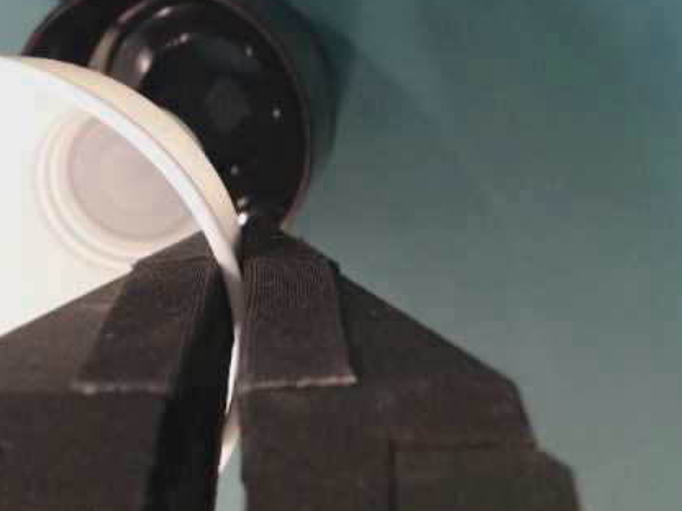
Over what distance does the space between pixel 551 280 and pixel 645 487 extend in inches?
2.80

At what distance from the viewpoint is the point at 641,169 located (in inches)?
11.64

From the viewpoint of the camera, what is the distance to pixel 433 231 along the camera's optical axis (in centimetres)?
30.8

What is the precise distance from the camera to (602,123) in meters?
0.29

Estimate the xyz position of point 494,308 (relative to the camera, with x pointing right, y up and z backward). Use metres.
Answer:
(0.045, -0.015, -0.313)

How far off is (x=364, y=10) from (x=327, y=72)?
0.068 feet

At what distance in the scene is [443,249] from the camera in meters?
0.31

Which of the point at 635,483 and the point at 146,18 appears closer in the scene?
the point at 146,18

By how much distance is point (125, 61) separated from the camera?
0.921ft

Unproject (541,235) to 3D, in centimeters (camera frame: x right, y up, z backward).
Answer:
(5.7, 0.6, -30.4)

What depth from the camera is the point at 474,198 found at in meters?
0.30

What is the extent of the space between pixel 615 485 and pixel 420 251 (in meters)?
0.09

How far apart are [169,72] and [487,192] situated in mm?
95

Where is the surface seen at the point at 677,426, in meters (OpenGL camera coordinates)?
(0.099, -0.050, -0.317)

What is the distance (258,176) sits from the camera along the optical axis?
29.2 centimetres

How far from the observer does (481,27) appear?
11.38 inches

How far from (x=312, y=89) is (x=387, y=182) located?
0.183 feet

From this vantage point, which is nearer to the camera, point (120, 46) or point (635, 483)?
point (120, 46)

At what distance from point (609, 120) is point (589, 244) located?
3.6 cm

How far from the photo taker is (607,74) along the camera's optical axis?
289mm
